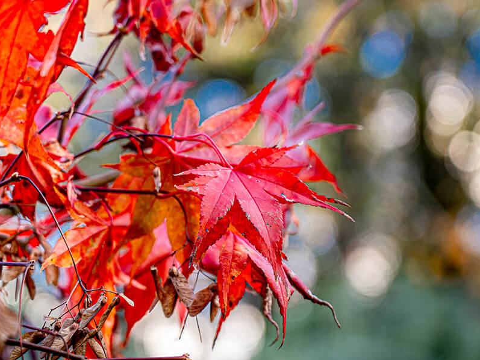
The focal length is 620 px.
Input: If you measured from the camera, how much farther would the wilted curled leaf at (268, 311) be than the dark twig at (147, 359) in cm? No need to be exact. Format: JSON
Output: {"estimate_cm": 4}
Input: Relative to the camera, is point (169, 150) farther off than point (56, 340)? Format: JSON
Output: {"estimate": true}
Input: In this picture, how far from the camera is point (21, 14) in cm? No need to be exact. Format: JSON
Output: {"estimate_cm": 28}
